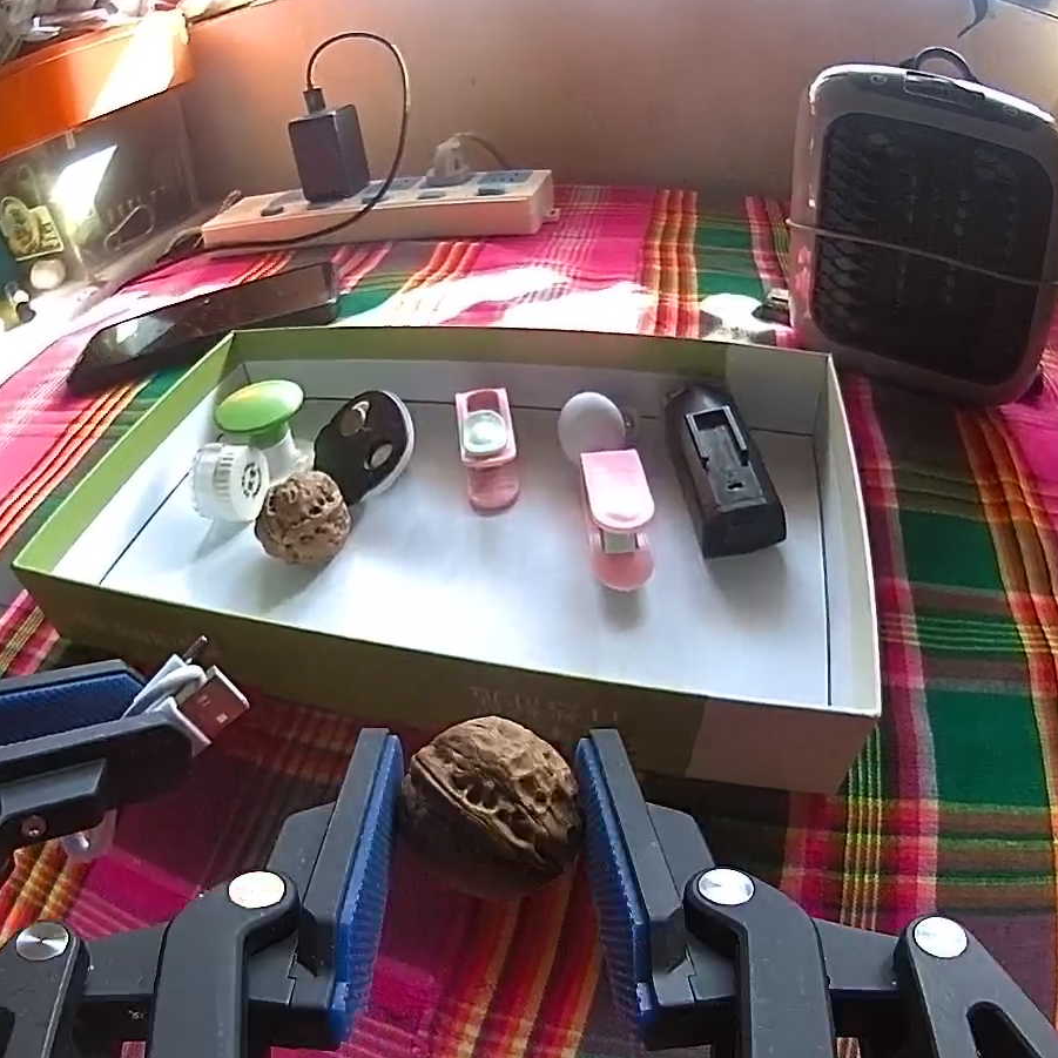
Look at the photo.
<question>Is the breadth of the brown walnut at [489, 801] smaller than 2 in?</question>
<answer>Yes</answer>
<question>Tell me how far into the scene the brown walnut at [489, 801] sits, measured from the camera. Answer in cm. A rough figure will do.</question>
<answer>10 cm</answer>
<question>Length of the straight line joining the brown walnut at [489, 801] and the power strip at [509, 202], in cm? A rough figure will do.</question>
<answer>40 cm</answer>
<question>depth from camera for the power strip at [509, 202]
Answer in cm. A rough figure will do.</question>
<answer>41 cm</answer>
